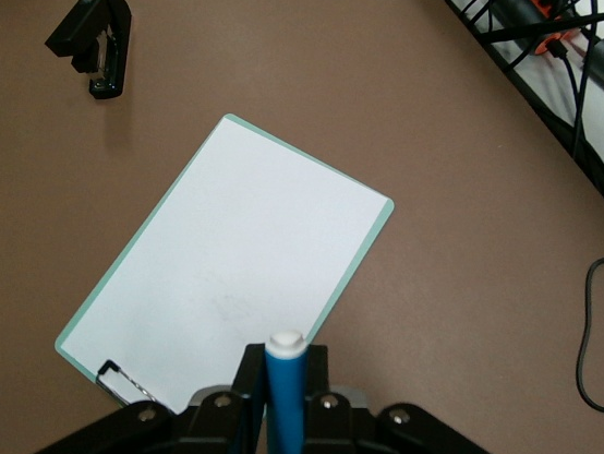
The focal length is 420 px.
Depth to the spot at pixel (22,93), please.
approximately 21.8 inches

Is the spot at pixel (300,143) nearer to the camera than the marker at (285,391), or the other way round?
the marker at (285,391)

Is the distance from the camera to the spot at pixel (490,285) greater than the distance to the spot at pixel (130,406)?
yes

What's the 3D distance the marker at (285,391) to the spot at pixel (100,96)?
approximately 19.5 inches

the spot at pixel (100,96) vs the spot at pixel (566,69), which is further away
the spot at pixel (100,96)

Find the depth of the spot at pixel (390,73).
approximately 18.4 inches

